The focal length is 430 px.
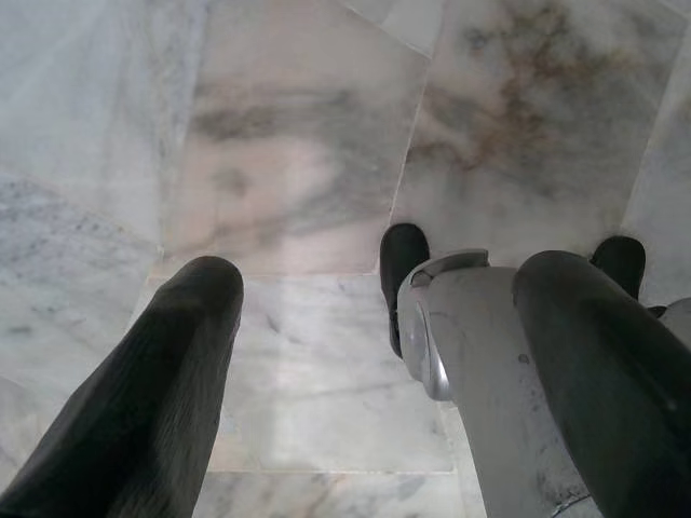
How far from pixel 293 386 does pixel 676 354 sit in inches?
24.94

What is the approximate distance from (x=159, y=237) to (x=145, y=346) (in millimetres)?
623

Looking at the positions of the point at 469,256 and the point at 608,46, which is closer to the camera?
the point at 469,256

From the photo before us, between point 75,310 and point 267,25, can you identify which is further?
point 75,310

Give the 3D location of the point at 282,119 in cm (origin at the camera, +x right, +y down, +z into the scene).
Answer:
(-9.2, -20.4, 59.5)

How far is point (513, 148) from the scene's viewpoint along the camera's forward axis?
0.59 m

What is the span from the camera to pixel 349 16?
22.38 inches

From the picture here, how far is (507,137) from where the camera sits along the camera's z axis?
0.58 metres

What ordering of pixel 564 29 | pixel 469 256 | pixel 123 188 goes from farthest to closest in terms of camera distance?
1. pixel 123 188
2. pixel 564 29
3. pixel 469 256

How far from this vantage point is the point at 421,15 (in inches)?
22.21

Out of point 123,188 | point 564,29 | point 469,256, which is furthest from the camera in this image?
point 123,188

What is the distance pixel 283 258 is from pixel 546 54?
453 millimetres

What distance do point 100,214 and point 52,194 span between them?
0.266ft

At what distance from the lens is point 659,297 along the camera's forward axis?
606mm

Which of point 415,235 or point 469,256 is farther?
point 415,235

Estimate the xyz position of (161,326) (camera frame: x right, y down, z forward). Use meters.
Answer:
(-0.030, 0.010, 0.069)

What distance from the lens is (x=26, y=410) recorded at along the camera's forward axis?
69.9cm

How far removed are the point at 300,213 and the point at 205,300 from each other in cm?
54.3

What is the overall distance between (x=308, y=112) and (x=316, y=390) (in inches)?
16.02

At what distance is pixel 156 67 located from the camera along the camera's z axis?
59.7 centimetres

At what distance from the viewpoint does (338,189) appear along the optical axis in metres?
0.61

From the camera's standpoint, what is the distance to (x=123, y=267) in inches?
25.33

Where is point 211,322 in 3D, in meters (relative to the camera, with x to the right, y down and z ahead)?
(-0.024, 0.010, 0.076)
